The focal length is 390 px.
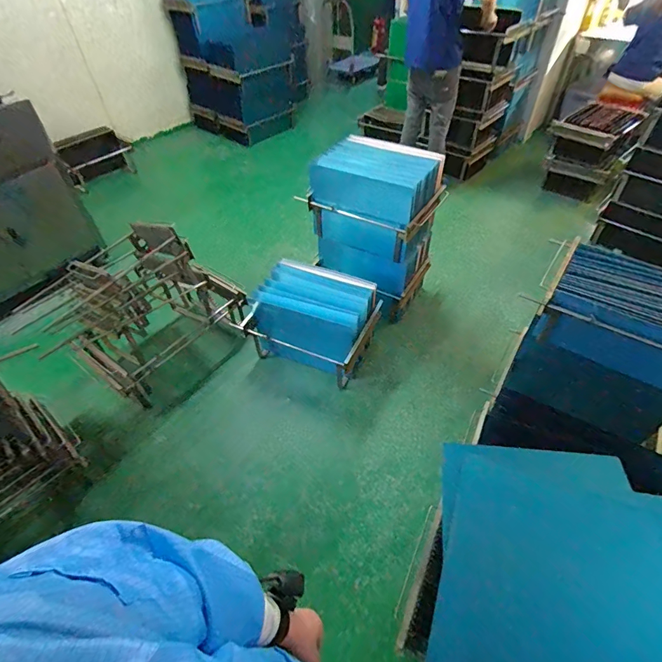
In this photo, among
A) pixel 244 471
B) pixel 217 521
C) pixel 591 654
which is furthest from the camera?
pixel 244 471

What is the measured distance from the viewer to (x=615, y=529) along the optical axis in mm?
928

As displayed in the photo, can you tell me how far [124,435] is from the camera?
162.8cm

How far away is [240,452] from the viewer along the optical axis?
1.64 meters

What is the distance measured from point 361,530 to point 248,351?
0.95 metres

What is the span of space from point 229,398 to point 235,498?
47.8 centimetres

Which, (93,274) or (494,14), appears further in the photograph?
(494,14)

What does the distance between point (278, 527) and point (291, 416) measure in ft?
1.66

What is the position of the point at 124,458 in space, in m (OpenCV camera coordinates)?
(-0.838, 0.518, 1.579)

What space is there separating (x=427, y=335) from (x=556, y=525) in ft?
4.01

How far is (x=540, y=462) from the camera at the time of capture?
105.3 centimetres

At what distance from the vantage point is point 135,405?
165.7 cm

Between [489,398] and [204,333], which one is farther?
[204,333]

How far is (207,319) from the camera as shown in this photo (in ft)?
6.09

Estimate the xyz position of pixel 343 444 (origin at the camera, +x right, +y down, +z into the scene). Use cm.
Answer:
(5.3, 48.6, 166.4)

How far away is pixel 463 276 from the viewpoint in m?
2.42

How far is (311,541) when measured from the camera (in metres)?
1.37

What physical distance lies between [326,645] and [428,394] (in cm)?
104.9

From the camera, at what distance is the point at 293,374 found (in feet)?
6.24

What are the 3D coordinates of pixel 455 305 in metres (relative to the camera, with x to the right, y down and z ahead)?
(0.722, -0.149, 2.246)

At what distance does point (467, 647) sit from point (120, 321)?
5.153ft

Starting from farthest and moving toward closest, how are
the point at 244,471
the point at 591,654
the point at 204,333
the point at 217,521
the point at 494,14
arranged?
the point at 494,14, the point at 204,333, the point at 244,471, the point at 217,521, the point at 591,654

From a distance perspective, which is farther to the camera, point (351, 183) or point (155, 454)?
point (351, 183)
